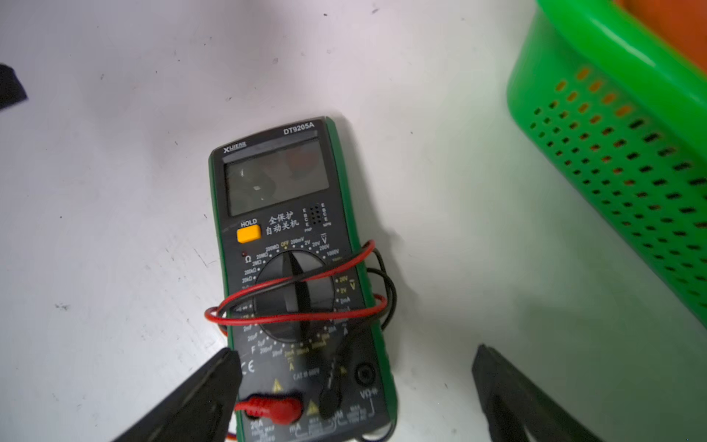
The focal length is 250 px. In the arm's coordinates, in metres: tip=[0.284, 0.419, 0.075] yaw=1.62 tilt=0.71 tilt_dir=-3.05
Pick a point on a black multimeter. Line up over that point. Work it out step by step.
Black multimeter: at (283, 212)
Where the gripper would land: (358, 343)
Gap right in the image ≈ -0.044 m
Gap up in the image ≈ 0.063 m
Image right, in the arm's axes = (cos(yaw), sin(yaw)) = (cos(1.62), sin(1.62)) = (-0.049, 0.999)
Image up, in the arm's axes = (-sin(yaw), cos(yaw)) = (-0.999, -0.049)
Move = gap right × image right + gap up × image up = -0.044 × (-0.049, 0.999) + 0.063 × (-0.999, -0.049) = (-0.061, -0.047) m
Goal = tip + move = (0.284, 0.419) + (-0.061, -0.047) = (0.223, 0.372) m
Length of the move = √((-0.061)² + (-0.047)²) = 0.077 m
Lined up before the move (within 0.02 m)? 0.077 ≥ 0.02, so no
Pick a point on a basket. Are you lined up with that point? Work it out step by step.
Basket: at (607, 97)
Where the gripper would land: (358, 343)
Gap right in the image ≈ 0.109 m
Gap up in the image ≈ 0.101 m
Image right, in the arm's axes = (cos(yaw), sin(yaw)) = (cos(1.62), sin(1.62)) = (-0.049, 0.999)
Image up, in the arm's axes = (-sin(yaw), cos(yaw)) = (-0.999, -0.049)
Move = gap right × image right + gap up × image up = 0.109 × (-0.049, 0.999) + 0.101 × (-0.999, -0.049) = (-0.106, 0.104) m
Goal = tip + move = (0.284, 0.419) + (-0.106, 0.104) = (0.178, 0.523) m
Length of the move = √((-0.106)² + 0.104²) = 0.148 m
Lined up (within 0.02 m)? 0.148 ≥ 0.02, so no
